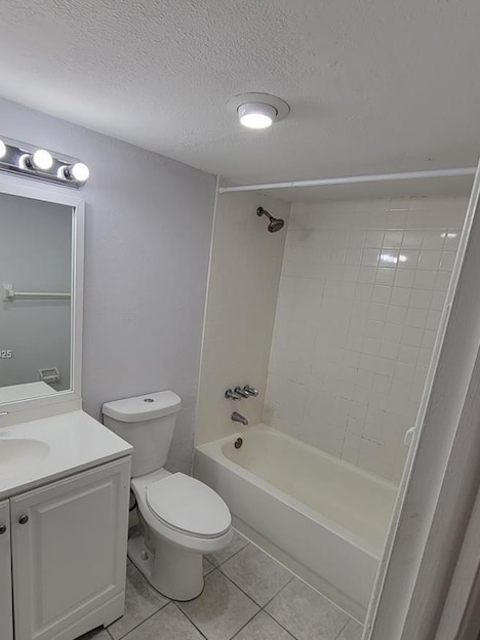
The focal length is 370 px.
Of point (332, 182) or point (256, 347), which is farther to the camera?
point (256, 347)

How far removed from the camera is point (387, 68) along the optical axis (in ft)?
3.56

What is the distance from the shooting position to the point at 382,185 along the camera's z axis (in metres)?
2.08

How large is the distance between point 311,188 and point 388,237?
0.56 m

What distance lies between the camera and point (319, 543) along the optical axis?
1815 millimetres

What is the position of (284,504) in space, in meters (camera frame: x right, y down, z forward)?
(0.24, 1.01, 1.95)

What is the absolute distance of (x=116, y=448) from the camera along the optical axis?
1.40 metres

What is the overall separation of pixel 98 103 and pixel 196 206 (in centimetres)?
81

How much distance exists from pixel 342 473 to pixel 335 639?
101cm

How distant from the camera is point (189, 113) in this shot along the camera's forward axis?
4.62ft

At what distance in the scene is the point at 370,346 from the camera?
8.05ft

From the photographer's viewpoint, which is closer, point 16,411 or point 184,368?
point 16,411

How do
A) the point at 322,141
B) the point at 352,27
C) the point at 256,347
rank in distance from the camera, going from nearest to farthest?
the point at 352,27
the point at 322,141
the point at 256,347

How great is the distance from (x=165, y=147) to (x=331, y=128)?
77cm

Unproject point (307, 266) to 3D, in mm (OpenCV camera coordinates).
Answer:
(465, -367, 2739)

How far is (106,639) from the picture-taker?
1.40 metres

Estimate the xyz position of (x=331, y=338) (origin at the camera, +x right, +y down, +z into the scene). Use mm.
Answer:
(623, 147, 2622)

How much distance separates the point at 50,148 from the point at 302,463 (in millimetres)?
2411

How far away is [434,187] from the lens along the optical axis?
208cm

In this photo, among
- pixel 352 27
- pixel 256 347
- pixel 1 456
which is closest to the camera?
pixel 352 27

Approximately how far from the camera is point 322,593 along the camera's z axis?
71.7 inches

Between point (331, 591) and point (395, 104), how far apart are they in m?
2.10

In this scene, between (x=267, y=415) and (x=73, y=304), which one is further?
(x=267, y=415)
